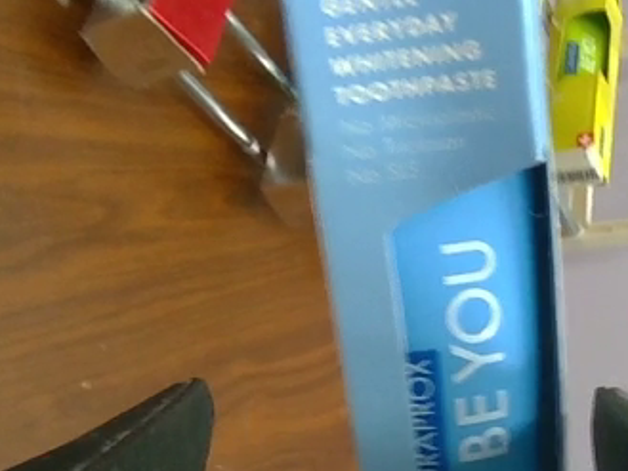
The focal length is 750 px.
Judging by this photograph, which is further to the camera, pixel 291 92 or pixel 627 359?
pixel 627 359

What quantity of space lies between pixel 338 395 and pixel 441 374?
0.454 meters

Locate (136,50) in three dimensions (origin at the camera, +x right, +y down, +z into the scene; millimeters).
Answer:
(-82, -87, 377)

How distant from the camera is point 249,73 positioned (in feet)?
1.712

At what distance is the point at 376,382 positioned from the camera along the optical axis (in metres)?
0.127

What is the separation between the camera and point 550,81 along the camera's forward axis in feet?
1.429

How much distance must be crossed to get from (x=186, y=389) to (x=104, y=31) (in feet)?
0.898

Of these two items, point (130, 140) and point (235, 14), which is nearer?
point (130, 140)

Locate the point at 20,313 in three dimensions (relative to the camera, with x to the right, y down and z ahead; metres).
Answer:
(-0.133, 0.037, 0.366)

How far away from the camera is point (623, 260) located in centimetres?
64.1

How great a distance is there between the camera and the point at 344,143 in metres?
0.116

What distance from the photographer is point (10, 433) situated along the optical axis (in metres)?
0.355

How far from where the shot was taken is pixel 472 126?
11.2 centimetres

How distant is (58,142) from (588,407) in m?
0.510

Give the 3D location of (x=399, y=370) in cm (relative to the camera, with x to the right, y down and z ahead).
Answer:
(1.5, 2.3, 12.6)

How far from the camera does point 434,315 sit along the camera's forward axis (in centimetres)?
12.0

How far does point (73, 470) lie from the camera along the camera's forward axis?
0.333 ft

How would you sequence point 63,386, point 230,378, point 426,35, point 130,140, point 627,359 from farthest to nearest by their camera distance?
1. point 627,359
2. point 230,378
3. point 130,140
4. point 63,386
5. point 426,35

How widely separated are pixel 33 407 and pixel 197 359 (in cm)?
10.8

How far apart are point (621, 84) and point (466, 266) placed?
59.3 centimetres

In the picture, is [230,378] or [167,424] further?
[230,378]

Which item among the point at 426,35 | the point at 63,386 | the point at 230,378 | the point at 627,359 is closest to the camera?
the point at 426,35
